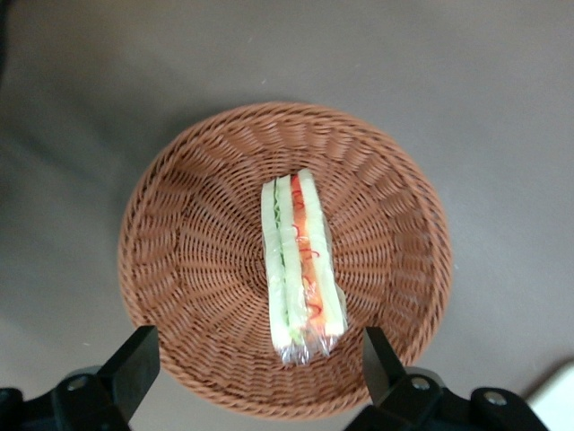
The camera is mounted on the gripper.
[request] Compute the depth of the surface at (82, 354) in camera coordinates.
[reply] 38.7 centimetres
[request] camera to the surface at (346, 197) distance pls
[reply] 33.1 centimetres
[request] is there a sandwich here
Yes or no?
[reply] yes
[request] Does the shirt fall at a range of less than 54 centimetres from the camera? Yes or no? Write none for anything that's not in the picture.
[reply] none
